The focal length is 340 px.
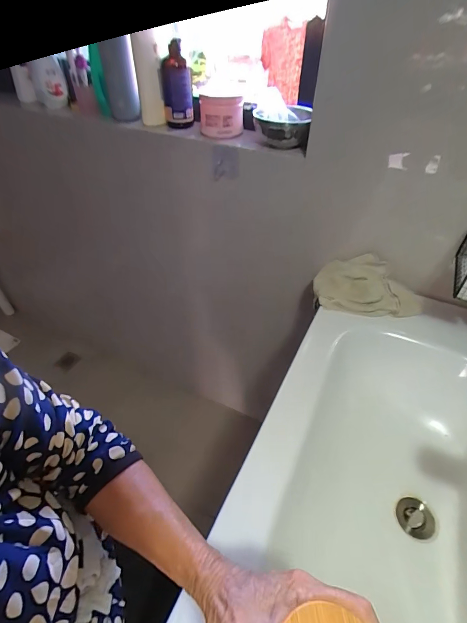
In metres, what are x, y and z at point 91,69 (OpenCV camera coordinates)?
(-0.349, -0.596, 0.826)

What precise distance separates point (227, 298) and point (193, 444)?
2.199 feet

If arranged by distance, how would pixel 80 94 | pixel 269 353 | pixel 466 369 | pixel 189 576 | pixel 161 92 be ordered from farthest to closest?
pixel 269 353 > pixel 80 94 > pixel 161 92 > pixel 466 369 > pixel 189 576

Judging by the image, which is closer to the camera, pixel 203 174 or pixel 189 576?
pixel 189 576

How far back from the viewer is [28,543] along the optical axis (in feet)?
0.79

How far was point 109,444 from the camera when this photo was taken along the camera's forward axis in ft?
1.06

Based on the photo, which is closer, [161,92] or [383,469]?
[383,469]

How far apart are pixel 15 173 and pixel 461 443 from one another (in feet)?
5.29

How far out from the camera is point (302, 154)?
2.466ft

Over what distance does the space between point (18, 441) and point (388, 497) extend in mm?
590

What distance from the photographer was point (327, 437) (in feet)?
2.13

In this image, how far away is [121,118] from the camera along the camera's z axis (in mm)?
897

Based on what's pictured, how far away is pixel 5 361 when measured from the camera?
0.842 ft

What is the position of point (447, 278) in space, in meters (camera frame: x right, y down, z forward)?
(0.447, -0.069, 0.700)

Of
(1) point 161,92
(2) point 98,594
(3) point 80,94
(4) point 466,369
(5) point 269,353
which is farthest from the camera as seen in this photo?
(5) point 269,353

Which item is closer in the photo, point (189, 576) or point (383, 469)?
point (189, 576)

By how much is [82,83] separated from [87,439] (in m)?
0.96

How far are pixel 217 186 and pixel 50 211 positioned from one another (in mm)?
904

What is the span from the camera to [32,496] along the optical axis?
0.939 ft

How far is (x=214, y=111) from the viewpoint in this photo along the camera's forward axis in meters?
0.74

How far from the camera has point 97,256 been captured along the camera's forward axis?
1.51 m

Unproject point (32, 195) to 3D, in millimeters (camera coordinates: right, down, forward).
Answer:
(-816, -472, 1360)

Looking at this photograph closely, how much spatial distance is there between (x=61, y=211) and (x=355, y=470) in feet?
4.66
